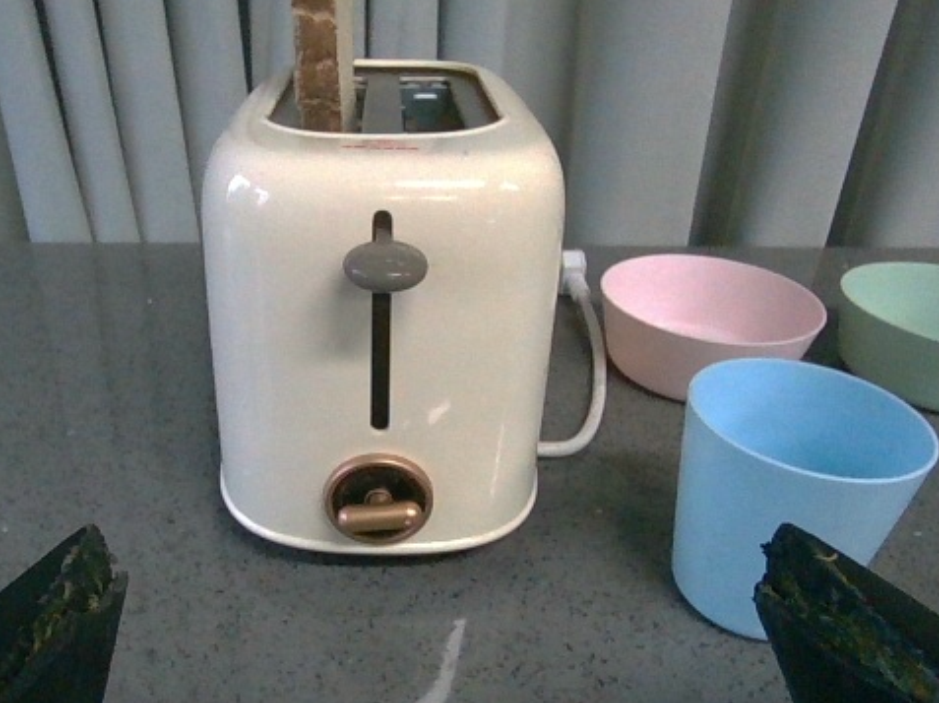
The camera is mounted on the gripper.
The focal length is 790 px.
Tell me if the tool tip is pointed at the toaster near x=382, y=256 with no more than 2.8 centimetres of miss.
Yes.

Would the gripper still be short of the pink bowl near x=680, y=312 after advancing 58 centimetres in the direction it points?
No.

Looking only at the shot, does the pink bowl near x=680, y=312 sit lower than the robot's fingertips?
No.

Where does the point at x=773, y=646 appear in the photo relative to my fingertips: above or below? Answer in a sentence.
In the photo, the point at x=773, y=646 is below the fingertips.

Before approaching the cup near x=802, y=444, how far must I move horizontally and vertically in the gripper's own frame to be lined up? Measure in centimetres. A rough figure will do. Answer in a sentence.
The alignment correction needed for the cup near x=802, y=444 in the gripper's frame is 16 centimetres right and 10 centimetres down.

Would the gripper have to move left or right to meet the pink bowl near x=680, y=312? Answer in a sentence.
With the gripper as reference, the pink bowl near x=680, y=312 sits to the right.

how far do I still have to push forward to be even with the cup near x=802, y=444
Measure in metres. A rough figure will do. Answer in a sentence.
The forward offset of the cup near x=802, y=444 from the gripper's fingertips along the approach axis is 0.17 metres.

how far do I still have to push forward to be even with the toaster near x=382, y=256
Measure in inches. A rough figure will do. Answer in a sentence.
The fingertips would draw even with the toaster near x=382, y=256 after a forward move of 5 inches.

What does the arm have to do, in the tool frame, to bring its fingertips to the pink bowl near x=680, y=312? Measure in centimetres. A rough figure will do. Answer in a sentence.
In the end effector's own frame, reaching the pink bowl near x=680, y=312 takes a move of 20 centimetres right, 14 centimetres down and 37 centimetres forward.

